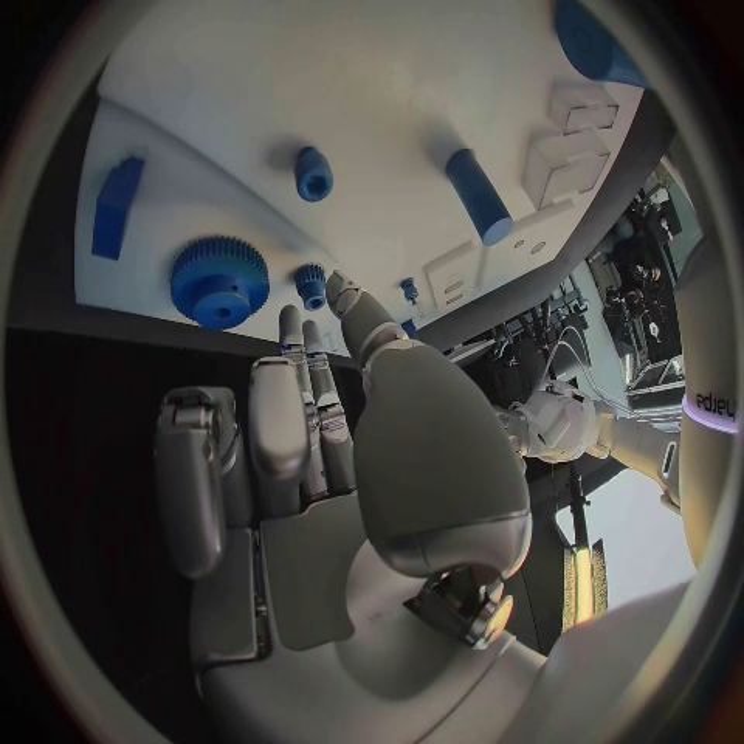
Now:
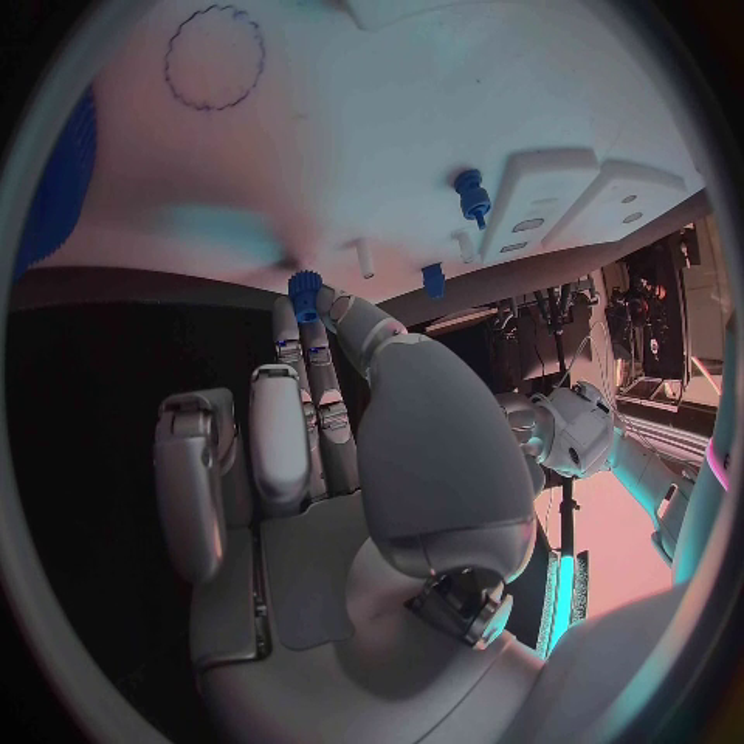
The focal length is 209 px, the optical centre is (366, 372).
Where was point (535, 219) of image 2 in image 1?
[456, 282]
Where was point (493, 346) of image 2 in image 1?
[498, 375]
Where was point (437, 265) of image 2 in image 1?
[409, 321]
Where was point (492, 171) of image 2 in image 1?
[417, 274]
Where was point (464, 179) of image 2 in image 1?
[403, 283]
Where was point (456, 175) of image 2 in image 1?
[399, 282]
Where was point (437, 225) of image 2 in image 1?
[400, 302]
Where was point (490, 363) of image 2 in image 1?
[498, 393]
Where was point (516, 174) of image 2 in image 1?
[428, 273]
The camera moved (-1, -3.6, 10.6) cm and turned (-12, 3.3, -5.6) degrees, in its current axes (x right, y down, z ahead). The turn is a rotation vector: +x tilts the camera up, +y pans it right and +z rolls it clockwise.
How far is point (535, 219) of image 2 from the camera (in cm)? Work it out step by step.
Match in image 1: (456, 282)
Lens distortion: too large to triangulate
Depth by eye ≈ 9.5 cm
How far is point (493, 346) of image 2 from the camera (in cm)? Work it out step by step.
Match in image 1: (498, 375)
Lens distortion: too large to triangulate
Depth by eye ≈ 214.7 cm
